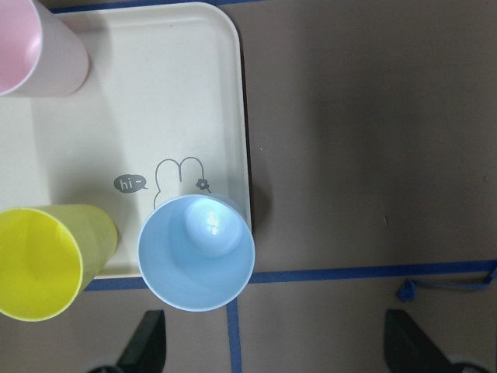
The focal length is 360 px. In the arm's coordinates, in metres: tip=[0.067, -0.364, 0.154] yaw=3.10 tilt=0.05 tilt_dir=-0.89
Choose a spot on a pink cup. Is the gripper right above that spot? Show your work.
Pink cup: at (43, 57)
Where the gripper would land: (272, 240)
Error right in the picture ≈ -0.144 m
Error up in the picture ≈ 0.138 m
Picture right, in the arm's axes = (cos(yaw), sin(yaw)) = (cos(3.10), sin(3.10)) = (-0.999, 0.042)
Picture up, in the arm's axes = (-sin(yaw), cos(yaw)) = (-0.042, -0.999)
Move = error right * picture right + error up * picture up = -0.144 * (-0.999, 0.042) + 0.138 * (-0.042, -0.999) = (0.138, -0.144) m
Goal = tip + move = (0.067, -0.364) + (0.138, -0.144) = (0.205, -0.508) m
Length of the move = sqrt(0.138^2 + (-0.144)^2) = 0.199 m
Lined up (within 0.02 m)? 0.199 >= 0.02, so no
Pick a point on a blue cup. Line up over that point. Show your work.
Blue cup: at (196, 241)
Where the gripper would land: (272, 240)
Error right in the picture ≈ -0.065 m
Error up in the picture ≈ 0.002 m
Picture right, in the arm's axes = (cos(yaw), sin(yaw)) = (cos(3.10), sin(3.10)) = (-0.999, 0.042)
Picture up, in the arm's axes = (-sin(yaw), cos(yaw)) = (-0.042, -0.999)
Move = error right * picture right + error up * picture up = -0.065 * (-0.999, 0.042) + 0.002 * (-0.042, -0.999) = (0.065, -0.005) m
Goal = tip + move = (0.067, -0.364) + (0.065, -0.005) = (0.132, -0.369) m
Length of the move = sqrt(0.065^2 + (-0.005)^2) = 0.065 m
Already lined up (within 0.02 m)? 0.065 >= 0.02, so no
